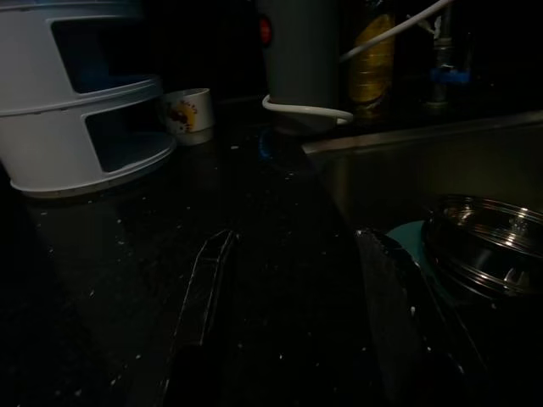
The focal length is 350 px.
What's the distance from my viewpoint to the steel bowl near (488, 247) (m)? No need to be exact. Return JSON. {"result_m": 0.34}
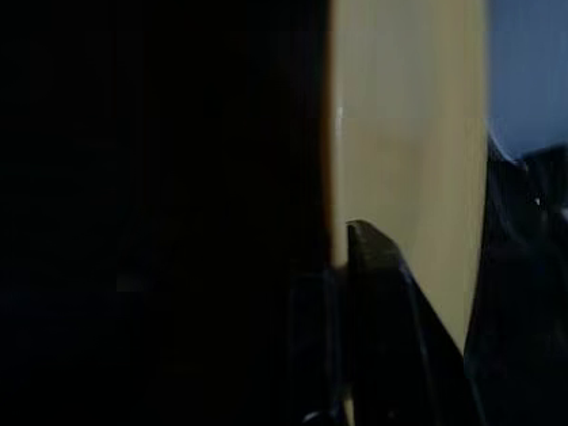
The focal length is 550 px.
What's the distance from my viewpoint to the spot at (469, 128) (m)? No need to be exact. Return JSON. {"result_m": 0.25}
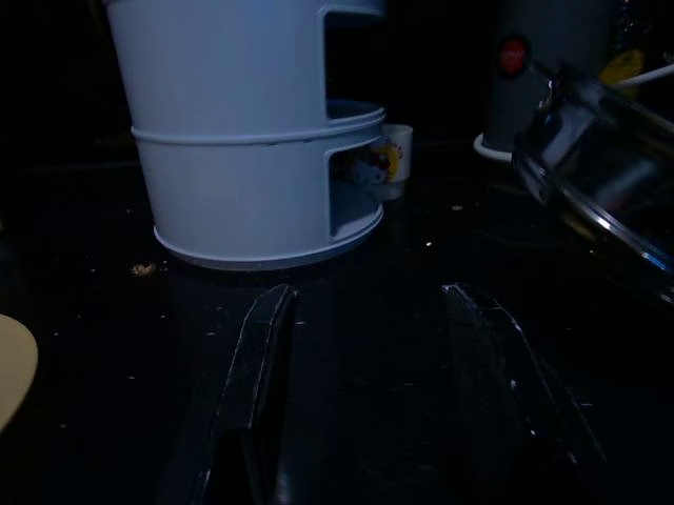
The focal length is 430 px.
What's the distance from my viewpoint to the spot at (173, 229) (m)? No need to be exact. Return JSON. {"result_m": 0.36}
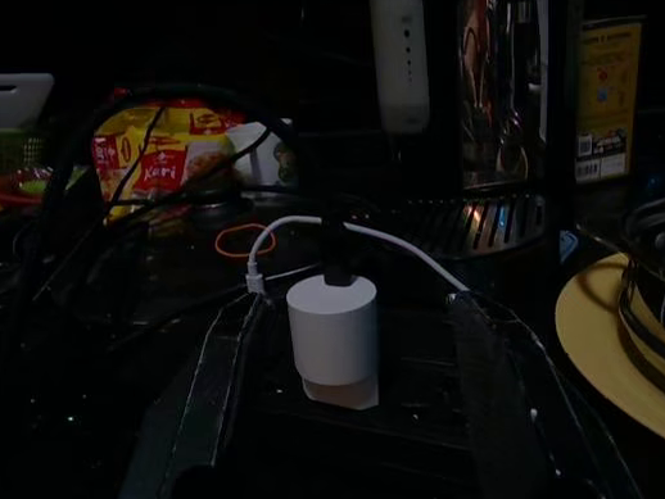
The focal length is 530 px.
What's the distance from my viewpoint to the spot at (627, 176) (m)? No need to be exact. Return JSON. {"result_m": 0.48}
